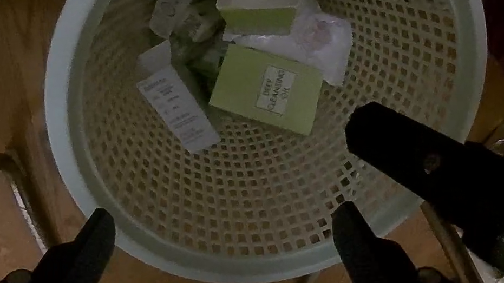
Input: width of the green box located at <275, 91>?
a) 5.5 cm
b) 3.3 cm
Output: a) 5.5 cm
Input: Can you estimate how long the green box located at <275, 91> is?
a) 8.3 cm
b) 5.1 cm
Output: a) 8.3 cm
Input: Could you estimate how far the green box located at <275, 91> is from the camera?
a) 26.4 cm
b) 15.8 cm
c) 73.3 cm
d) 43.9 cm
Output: a) 26.4 cm
